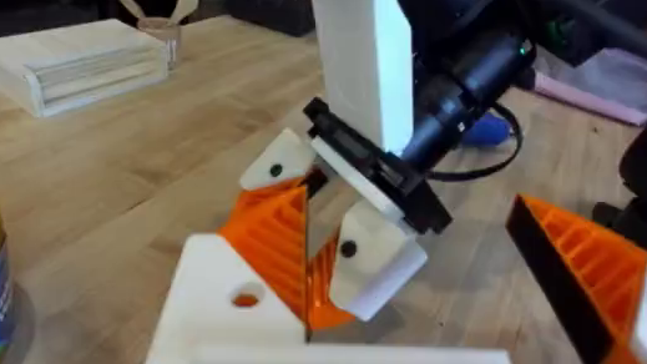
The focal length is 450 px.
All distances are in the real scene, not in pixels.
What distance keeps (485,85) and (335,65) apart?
9.2 centimetres

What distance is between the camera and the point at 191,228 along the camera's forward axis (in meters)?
0.408

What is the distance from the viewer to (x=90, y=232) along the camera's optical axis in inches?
15.10

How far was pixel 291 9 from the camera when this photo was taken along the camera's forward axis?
0.864 m

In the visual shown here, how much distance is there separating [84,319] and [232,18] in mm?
747

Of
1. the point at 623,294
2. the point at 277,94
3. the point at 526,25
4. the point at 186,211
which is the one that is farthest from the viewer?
the point at 277,94

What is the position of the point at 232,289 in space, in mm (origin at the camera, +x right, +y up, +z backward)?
(-21, -25, -105)

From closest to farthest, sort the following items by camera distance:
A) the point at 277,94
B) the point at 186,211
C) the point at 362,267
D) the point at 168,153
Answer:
1. the point at 362,267
2. the point at 186,211
3. the point at 168,153
4. the point at 277,94

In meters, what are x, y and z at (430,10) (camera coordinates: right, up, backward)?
(0.061, 0.098, -0.263)

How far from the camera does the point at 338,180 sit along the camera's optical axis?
0.511 m

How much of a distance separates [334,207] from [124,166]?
225mm

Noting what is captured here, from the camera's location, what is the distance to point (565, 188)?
584mm

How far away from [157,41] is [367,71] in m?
0.482

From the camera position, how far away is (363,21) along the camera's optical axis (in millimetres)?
222

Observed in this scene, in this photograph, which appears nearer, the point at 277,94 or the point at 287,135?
the point at 287,135

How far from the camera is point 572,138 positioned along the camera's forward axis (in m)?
0.711

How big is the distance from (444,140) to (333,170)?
2.88 inches

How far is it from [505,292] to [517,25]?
0.240 meters

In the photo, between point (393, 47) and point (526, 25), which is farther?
point (526, 25)

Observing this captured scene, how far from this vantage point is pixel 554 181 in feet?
1.947

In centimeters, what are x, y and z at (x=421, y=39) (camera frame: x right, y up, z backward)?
(5.9, 8.7, -28.0)

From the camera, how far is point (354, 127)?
27.8 centimetres

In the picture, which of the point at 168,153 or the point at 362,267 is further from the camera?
the point at 168,153
